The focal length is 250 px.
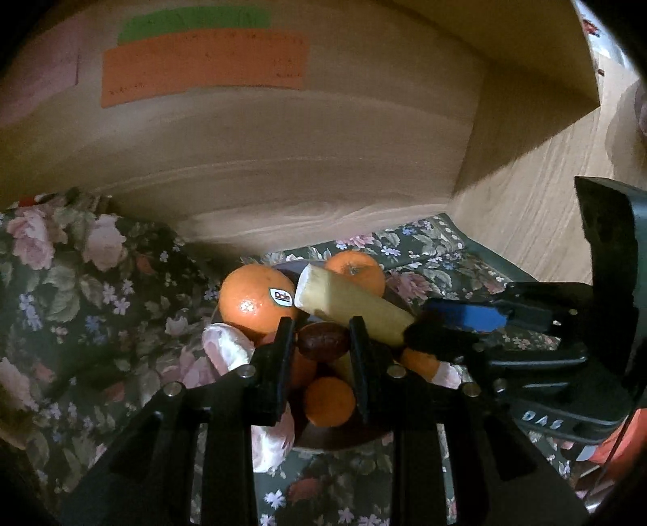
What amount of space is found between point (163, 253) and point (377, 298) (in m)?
0.198

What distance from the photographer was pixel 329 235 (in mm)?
344

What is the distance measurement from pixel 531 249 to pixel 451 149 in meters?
0.212

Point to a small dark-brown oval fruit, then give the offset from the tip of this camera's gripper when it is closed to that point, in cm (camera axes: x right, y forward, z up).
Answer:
[324, 341], offset (0.1, -1.9, -0.2)

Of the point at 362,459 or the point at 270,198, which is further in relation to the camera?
the point at 270,198

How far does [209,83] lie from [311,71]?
102 millimetres

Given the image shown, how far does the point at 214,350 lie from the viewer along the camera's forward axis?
5.74 inches

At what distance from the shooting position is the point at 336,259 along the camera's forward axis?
234mm

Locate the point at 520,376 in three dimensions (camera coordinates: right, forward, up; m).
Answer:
(0.088, 0.076, -0.051)

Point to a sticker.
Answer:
(281, 297)

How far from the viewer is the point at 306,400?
0.143 m

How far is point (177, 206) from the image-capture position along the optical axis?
0.228 meters

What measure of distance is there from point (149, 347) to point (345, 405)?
0.172 meters

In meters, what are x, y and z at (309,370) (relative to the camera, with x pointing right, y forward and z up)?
(-0.009, 0.157, -0.074)

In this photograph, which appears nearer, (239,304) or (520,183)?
(239,304)

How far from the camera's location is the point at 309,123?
9.39 inches

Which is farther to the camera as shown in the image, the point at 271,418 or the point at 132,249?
the point at 132,249

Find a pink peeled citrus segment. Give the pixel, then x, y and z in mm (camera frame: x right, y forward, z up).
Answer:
[225, 350], at (-60, 138, -55)

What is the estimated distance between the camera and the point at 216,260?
274 millimetres

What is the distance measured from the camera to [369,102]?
0.248 metres
